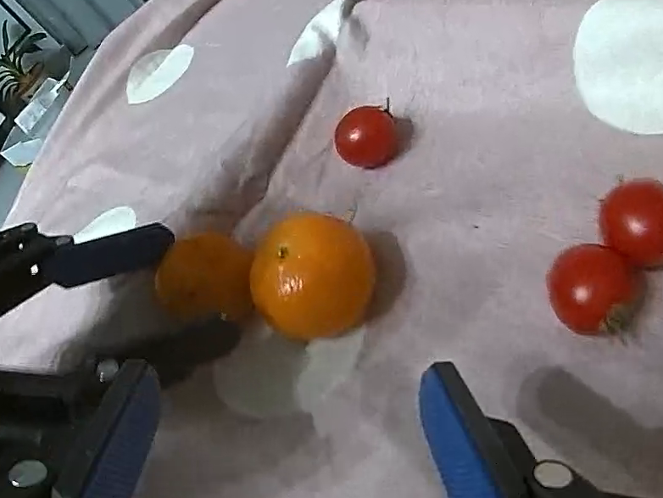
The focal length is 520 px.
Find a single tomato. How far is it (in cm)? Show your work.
Position in the image: (365, 137)
Edge pixels: (336, 150), (398, 125)
Span in the image = sqrt((398 - 336)^2 + (150 - 125)^2) = 67 px
Real span ≈ 3.1 cm
Distance from the camera = focal length * real span / span in the image = 520 * 3.1 / 67 = 24.1 cm
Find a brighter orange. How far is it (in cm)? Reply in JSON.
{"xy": [313, 273], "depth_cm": 17.9}
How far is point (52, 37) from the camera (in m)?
2.21
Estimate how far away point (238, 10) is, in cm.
42.5
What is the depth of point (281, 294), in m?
0.18
